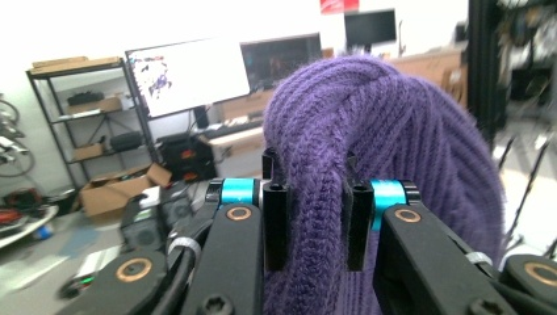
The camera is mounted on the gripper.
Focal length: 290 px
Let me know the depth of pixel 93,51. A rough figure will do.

9 ft, roughly.

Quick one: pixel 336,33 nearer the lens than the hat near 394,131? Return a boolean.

False

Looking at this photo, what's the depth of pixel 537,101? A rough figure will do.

Estimated at 10 ft.

